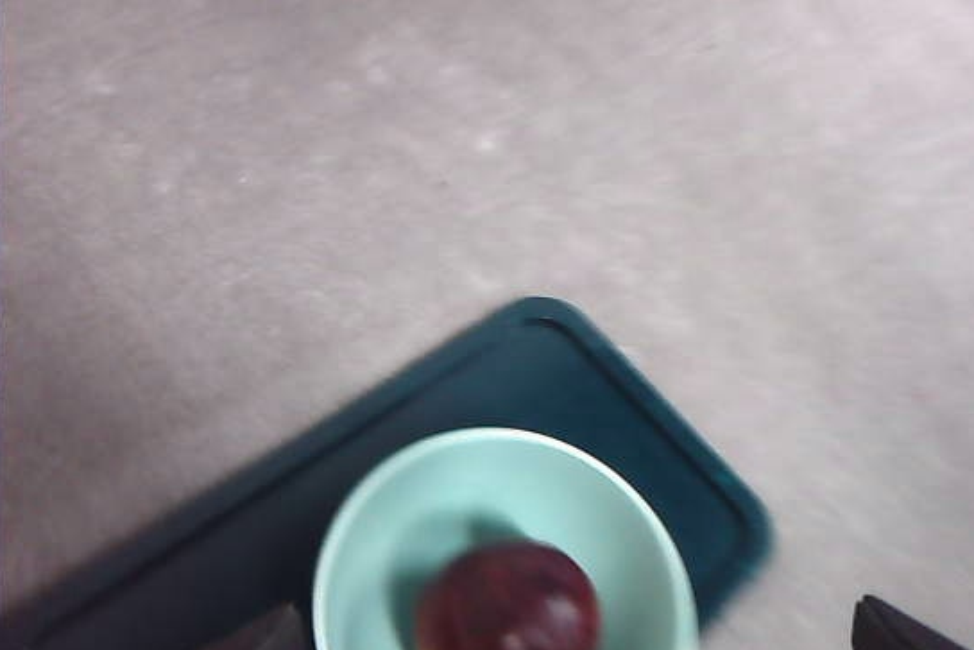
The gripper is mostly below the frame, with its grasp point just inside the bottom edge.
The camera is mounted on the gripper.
Input: In this image, is the pale green ceramic bowl at pixel (453, 491) less than 10 centimeters from the tips of the fingers? Reply YES or NO.
Output: NO
Input: Follow the gripper's pointing line: does it get within 3.7 centimeters of the glossy dark maroon plum at pixel (509, 616)? Reply YES or NO.
Output: NO
Input: Distance from the jaw tips to the glossy dark maroon plum at pixel (509, 616) along the approach axis? Report lengths in centimetres. Round it.
Output: The glossy dark maroon plum at pixel (509, 616): 12 centimeters.
